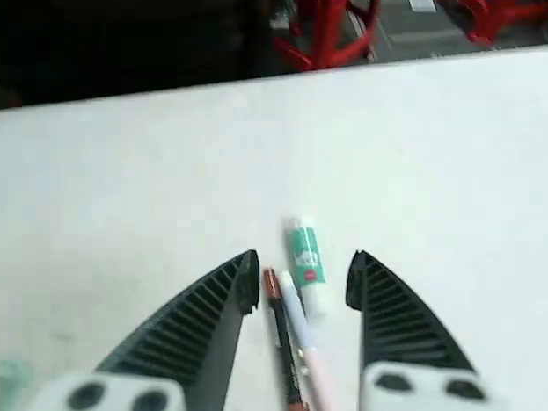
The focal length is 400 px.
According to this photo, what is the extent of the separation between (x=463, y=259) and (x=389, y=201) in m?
0.09

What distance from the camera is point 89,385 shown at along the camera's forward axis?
0.252 feet

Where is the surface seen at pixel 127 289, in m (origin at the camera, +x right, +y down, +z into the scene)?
(-0.123, 0.070, 0.337)

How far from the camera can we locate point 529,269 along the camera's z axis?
37.4 cm

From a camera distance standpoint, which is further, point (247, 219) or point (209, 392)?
point (247, 219)

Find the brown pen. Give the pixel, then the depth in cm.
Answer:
(281, 324), 33.8 cm

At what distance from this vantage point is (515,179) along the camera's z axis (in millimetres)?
412

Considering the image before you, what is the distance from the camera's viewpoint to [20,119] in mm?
399

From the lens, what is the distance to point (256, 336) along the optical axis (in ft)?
1.10

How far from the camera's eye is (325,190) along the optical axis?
0.39m

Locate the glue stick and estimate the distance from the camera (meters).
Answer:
[308, 263], 0.351 meters

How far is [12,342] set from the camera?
311 mm

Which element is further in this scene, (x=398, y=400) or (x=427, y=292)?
(x=427, y=292)

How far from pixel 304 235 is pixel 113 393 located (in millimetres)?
294

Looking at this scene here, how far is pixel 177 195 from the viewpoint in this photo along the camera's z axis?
377mm

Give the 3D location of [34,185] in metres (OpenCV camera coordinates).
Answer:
(-0.216, -0.018, 0.365)

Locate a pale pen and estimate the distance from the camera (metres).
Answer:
[303, 341], 0.331 metres

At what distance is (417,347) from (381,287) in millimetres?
26

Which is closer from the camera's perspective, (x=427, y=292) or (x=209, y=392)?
(x=209, y=392)

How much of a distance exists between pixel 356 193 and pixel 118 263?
0.750 feet
